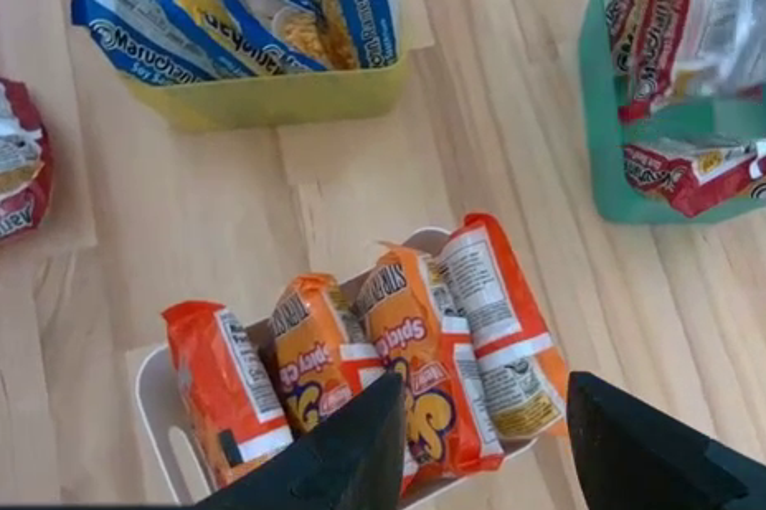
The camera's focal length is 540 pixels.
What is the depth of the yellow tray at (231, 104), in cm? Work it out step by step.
Physical size ≈ 17.0 cm
Edges: (152, 108), (405, 79)
Size in pixels = sqrt((405 - 152)^2 + (108 - 79)^2) = 255 px
Distance = focal length * physical size / size in pixels = 540 * 17.0 / 255 = 36.0 cm
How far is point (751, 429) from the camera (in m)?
0.385
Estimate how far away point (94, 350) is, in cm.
35.8
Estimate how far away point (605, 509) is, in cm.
8.9
